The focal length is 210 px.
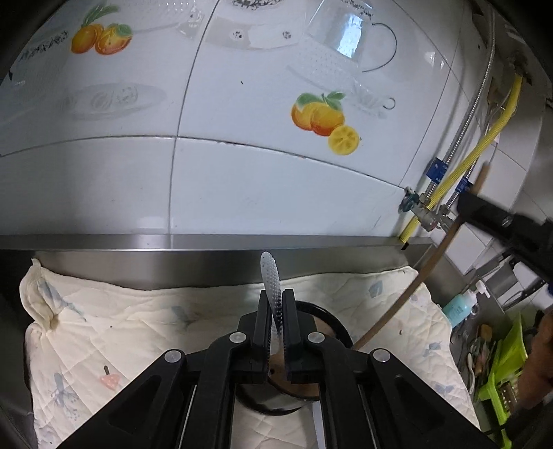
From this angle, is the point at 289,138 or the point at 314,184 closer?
the point at 289,138

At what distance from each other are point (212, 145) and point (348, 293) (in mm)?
323

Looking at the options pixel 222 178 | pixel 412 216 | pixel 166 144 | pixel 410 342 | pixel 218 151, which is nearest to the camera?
pixel 166 144

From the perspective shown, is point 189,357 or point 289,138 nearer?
point 189,357

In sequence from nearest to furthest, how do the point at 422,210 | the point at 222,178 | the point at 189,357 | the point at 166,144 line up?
the point at 189,357 < the point at 166,144 < the point at 222,178 < the point at 422,210

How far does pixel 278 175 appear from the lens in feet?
0.73

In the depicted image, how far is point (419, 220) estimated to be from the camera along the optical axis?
1.047 feet

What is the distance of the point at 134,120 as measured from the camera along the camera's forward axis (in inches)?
5.02

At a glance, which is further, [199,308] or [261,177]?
[199,308]

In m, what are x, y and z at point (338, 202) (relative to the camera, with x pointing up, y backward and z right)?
(0.051, -0.286, 0.086)

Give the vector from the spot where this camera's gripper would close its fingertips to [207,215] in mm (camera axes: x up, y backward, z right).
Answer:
(62, -94, -76)

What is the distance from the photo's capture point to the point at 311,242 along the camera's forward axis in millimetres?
294

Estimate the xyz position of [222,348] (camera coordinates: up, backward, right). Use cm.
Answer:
(-4.2, -7.2, -2.1)

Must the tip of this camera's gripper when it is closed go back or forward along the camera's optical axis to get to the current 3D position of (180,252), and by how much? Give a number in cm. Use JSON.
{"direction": "forward", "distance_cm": 7.8}

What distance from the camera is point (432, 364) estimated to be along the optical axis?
0.973 ft

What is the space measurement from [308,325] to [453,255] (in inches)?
23.96

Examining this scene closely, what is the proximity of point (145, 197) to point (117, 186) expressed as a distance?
0.03m

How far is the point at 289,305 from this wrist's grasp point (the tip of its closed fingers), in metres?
0.02

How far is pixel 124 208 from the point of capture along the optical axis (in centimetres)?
17.6

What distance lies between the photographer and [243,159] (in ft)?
0.64

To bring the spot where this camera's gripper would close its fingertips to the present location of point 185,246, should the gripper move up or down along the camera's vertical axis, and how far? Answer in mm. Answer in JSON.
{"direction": "up", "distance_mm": 28}

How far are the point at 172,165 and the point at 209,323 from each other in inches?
8.06

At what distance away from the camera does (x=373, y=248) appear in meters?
0.36

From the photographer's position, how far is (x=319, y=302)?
34.3 centimetres

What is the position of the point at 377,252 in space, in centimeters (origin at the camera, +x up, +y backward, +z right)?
(-2.6, -37.9, 19.3)

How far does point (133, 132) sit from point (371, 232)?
38.8cm

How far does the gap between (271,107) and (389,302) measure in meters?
0.43
